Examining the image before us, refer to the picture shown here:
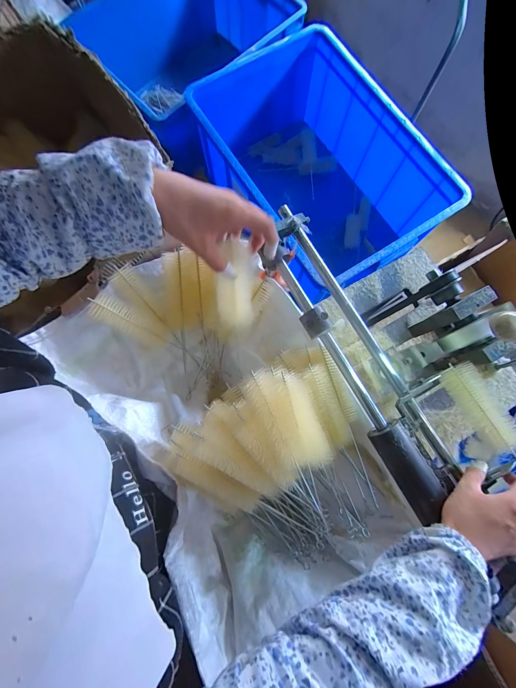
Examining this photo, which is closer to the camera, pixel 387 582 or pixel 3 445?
pixel 3 445

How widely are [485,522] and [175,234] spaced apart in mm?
431

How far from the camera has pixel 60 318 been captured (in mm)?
470

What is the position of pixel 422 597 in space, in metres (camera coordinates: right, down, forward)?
(0.149, 0.230, 0.256)

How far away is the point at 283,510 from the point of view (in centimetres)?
38.1

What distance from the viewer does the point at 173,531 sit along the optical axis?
0.343 metres

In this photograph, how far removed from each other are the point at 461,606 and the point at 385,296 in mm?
413

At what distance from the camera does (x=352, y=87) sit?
0.777 metres

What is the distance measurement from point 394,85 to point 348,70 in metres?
0.748

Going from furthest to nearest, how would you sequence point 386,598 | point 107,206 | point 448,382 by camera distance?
point 448,382 → point 386,598 → point 107,206

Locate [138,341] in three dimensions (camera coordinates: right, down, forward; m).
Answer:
(-0.184, -0.004, 0.437)

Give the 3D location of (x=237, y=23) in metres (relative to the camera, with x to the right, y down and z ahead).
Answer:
(-0.076, -1.193, 1.052)

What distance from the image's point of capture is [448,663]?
0.766 ft

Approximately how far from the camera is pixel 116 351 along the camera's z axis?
466 millimetres

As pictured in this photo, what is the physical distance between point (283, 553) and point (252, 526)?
6.1 centimetres

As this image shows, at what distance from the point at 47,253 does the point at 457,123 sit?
1571 millimetres

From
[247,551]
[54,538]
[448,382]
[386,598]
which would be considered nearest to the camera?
[54,538]

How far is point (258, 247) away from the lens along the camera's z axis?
1.046 feet

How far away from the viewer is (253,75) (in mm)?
797

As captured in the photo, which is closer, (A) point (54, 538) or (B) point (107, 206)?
(A) point (54, 538)

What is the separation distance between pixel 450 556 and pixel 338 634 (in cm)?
13.2

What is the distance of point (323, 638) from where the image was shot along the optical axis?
252 millimetres
